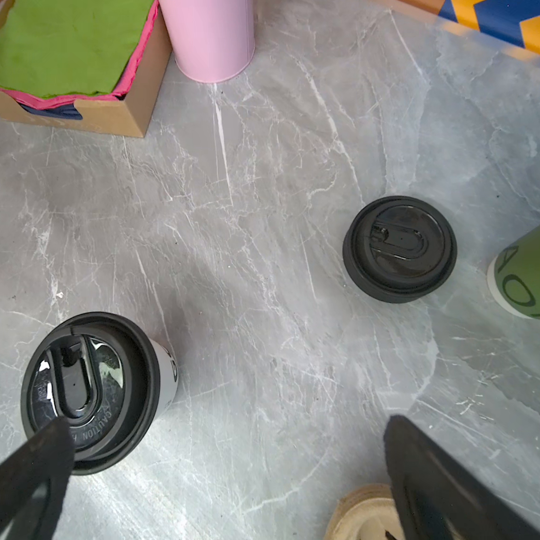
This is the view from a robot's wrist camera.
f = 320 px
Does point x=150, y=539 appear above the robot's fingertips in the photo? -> No.
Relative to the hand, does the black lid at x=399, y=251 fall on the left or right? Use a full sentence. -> The side of the gripper that the black lid at x=399, y=251 is on is the right.
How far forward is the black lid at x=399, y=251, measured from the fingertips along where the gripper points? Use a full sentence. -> The forward distance from the fingertips along the gripper's axis to the black lid at x=399, y=251 is 179 millimeters.
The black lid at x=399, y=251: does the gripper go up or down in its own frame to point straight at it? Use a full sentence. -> For pointing at the black lid at x=399, y=251, the required vertical shift in gripper coordinates is down.
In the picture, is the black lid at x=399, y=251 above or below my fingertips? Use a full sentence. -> In the picture, the black lid at x=399, y=251 is above the fingertips.
